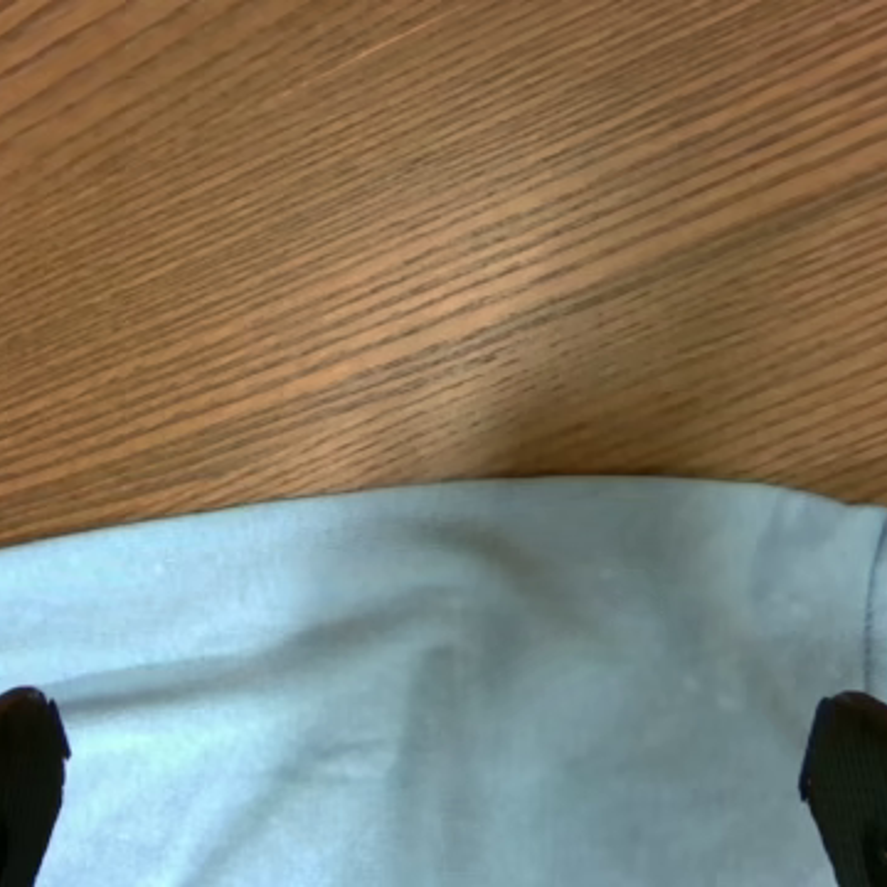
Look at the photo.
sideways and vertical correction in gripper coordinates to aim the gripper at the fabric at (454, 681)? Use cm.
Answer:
0.5 right; 8.4 down
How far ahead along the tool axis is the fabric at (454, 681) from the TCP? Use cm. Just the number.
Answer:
10.5
